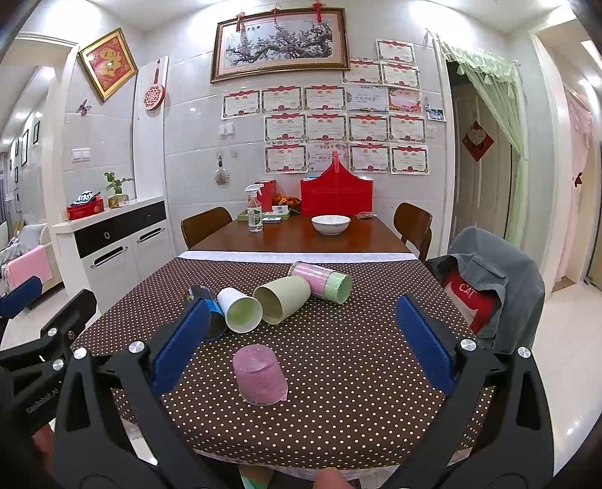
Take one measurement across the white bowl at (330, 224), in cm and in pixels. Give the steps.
True size ≈ 15.2 cm
Edges: (312, 225), (348, 225)
Size in the image = 348 - 312 = 36 px
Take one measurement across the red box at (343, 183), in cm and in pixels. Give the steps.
True size ≈ 41.7 cm
Edges: (300, 183), (372, 183)
Size in the image = 372 - 300 = 72 px
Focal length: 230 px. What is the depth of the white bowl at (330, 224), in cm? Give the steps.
Depth = focal length * true size / size in the image = 230 * 15.2 / 36 = 97.1 cm
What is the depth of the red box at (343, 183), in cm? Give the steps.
Depth = focal length * true size / size in the image = 230 * 41.7 / 72 = 133.2 cm
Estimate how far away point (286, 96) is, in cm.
134.6
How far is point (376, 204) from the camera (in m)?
1.492
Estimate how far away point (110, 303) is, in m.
0.990
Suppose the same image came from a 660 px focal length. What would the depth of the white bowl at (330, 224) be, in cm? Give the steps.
Depth = focal length * true size / size in the image = 660 * 15.2 / 36 = 278.7 cm
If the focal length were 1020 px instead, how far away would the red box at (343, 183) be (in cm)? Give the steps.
Depth = focal length * true size / size in the image = 1020 * 41.7 / 72 = 590.8 cm
